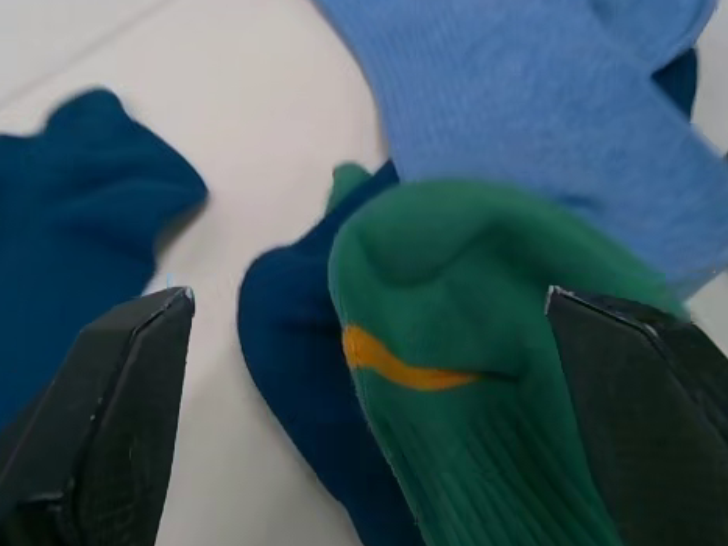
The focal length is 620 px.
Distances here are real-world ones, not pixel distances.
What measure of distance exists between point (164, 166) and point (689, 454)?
17.9cm

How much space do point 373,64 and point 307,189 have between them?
0.181 ft

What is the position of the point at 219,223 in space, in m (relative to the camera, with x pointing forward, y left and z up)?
(0.205, 0.049, 0.017)

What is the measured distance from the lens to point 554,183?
0.626ft

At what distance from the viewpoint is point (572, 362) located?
0.100 metres

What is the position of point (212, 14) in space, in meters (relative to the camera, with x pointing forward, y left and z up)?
(0.267, 0.068, 0.116)

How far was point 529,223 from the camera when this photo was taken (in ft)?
0.453

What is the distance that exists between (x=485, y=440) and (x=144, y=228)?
0.401ft

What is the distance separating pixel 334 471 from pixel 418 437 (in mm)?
30

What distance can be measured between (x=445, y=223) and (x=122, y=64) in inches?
7.17

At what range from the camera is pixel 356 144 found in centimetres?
21.9

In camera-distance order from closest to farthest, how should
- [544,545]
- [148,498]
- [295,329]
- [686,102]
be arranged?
[148,498] < [544,545] < [295,329] < [686,102]

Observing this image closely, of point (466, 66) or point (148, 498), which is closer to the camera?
point (148, 498)

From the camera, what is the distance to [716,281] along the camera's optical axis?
0.617ft

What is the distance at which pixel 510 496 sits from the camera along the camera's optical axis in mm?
125

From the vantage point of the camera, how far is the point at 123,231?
19.1cm

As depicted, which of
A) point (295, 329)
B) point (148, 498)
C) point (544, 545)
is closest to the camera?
point (148, 498)

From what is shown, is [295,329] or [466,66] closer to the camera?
[295,329]

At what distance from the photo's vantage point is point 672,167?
0.181 metres

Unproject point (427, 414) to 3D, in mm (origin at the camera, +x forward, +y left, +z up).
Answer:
(134, -13, -30)

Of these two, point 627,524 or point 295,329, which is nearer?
point 627,524

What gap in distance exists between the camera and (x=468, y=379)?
0.456 feet

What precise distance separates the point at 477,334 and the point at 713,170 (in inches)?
3.52
